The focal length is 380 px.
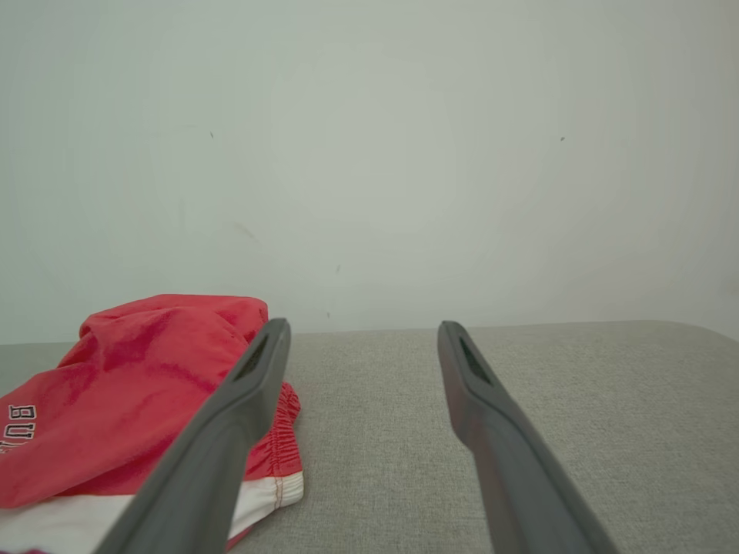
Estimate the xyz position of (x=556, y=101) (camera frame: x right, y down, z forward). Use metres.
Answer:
(0.293, -0.274, 0.609)

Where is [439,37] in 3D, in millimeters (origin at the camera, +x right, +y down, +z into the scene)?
(106, -362, 596)

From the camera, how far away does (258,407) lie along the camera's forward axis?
3.15 inches

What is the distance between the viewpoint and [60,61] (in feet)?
2.059

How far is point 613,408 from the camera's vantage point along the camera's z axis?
0.935 ft

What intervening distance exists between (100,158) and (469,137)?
633mm

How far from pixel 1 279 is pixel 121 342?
73.7 cm

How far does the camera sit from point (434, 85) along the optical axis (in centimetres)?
61.2

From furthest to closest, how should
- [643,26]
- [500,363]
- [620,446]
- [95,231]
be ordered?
[95,231], [643,26], [500,363], [620,446]

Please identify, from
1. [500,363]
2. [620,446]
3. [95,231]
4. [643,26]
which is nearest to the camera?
[620,446]

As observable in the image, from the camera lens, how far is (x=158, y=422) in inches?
8.99

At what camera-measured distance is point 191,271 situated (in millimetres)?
712

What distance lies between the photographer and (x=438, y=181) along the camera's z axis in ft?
2.128

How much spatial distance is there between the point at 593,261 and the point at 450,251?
10.08 inches

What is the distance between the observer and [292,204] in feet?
2.197

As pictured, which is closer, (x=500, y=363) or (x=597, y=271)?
(x=500, y=363)

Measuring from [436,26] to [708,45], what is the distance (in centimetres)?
41.7

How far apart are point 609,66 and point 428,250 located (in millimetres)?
391

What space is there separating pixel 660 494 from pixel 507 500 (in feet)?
0.754

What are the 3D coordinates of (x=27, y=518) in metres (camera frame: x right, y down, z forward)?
(-0.202, 0.142, 0.202)

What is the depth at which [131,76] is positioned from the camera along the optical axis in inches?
24.79
